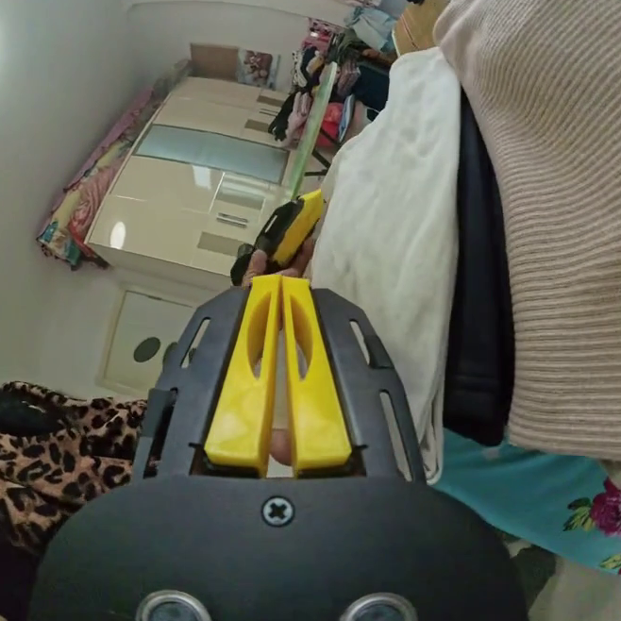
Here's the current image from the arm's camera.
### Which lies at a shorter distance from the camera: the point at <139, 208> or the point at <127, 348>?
I'd say the point at <139, 208>.

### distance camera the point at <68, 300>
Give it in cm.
The depth is 212 cm.

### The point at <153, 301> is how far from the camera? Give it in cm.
251 cm or so.

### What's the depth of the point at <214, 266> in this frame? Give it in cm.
Somewhere near 211 cm.

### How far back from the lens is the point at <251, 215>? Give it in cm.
229 cm from the camera.

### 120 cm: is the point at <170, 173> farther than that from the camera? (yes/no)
yes

